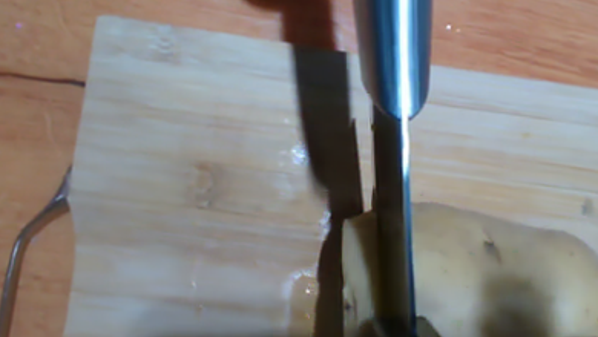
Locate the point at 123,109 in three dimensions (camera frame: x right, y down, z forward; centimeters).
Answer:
(-7.1, -2.4, 27.9)

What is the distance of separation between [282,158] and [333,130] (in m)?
0.024

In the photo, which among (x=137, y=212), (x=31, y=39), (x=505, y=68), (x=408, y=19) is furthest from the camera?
(x=505, y=68)

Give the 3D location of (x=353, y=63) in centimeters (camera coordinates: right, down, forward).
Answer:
(2.3, -4.4, 29.2)

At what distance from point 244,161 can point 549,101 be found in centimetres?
13.2

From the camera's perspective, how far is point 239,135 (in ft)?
0.927

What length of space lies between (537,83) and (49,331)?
0.749 ft

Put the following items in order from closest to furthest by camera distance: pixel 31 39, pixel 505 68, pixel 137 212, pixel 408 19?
pixel 408 19 → pixel 137 212 → pixel 31 39 → pixel 505 68

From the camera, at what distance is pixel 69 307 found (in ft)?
0.879

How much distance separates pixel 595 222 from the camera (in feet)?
0.967

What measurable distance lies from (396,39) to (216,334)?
149mm

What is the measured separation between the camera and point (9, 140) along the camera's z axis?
28.9 centimetres

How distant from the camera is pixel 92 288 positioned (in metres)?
0.269

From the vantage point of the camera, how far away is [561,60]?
320 mm

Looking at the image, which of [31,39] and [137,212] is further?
[31,39]

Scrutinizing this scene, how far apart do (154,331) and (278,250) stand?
2.29 inches

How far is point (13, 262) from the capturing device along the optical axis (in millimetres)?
282

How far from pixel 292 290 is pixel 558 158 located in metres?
0.126

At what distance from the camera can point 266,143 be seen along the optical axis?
283 mm

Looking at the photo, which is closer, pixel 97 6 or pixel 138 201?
pixel 138 201

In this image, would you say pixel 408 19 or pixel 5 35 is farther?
pixel 5 35

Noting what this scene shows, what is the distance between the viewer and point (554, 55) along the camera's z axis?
1.049 ft

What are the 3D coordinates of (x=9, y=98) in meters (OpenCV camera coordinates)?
(-0.122, -0.029, 0.291)
